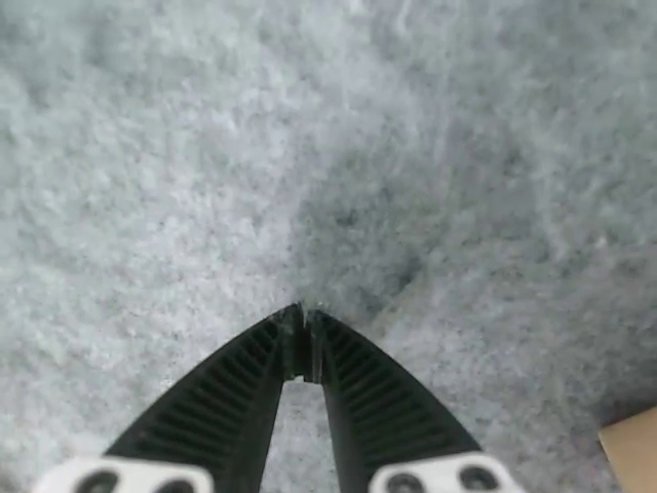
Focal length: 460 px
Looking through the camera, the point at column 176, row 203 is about 11.6 cm away.
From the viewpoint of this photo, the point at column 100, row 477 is 7.2 cm away.
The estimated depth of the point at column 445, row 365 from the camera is 12.9 cm.
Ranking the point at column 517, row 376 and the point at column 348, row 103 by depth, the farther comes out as the point at column 517, row 376.
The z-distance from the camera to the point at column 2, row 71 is 10.5 cm.
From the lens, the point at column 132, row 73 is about 10.5 cm away.
